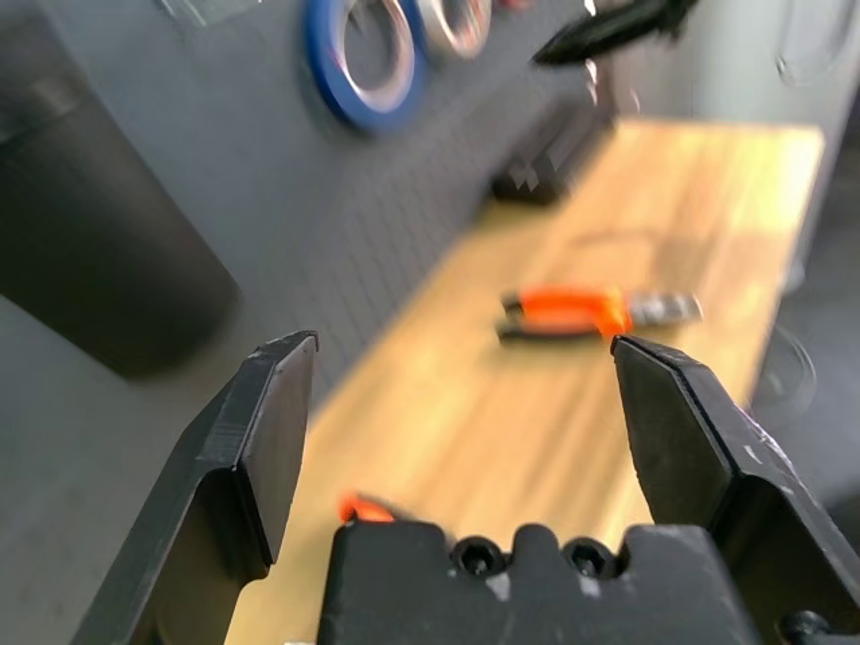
Query: What's the span of the pliers near column 551, row 312 along its longest direction, in meters? Reply in plain English.
Result: The real-world length of the pliers near column 551, row 312 comes to approximately 0.154 metres.
Query: As seen in the photo, which lies farther from the camera: the blue tape roll near column 347, row 108 or the pliers near column 551, row 312? Reply in plain English.
Result: Of the blue tape roll near column 347, row 108 and the pliers near column 551, row 312, the one with the larger depth is the pliers.
